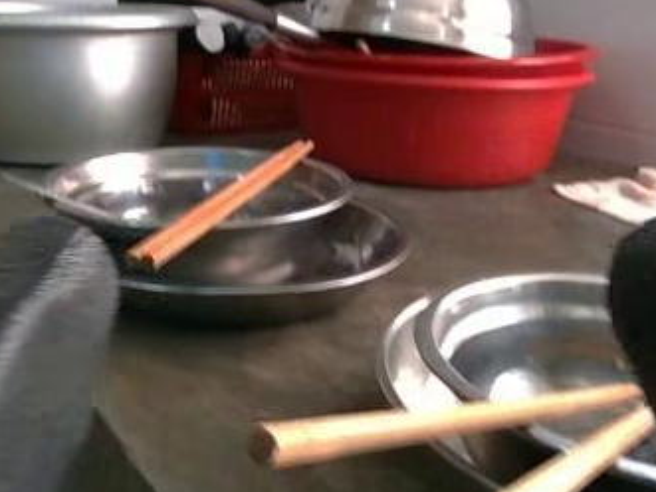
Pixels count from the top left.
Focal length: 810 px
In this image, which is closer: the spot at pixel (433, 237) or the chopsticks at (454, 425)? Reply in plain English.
the chopsticks at (454, 425)
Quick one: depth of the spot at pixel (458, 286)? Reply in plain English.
The depth is 12.0 in.
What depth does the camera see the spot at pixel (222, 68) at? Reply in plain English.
Depth: 31.5 in.
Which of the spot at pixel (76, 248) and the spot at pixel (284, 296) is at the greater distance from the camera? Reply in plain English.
Farther: the spot at pixel (284, 296)
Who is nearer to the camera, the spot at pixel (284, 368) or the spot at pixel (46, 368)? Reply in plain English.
The spot at pixel (46, 368) is closer.
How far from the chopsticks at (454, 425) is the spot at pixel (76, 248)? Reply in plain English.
Roughly 4.4 in.
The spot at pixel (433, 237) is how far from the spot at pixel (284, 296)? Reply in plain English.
Looks like 8.2 in.
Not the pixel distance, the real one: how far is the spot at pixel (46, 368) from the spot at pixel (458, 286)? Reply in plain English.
About 9.6 in, straight-line.
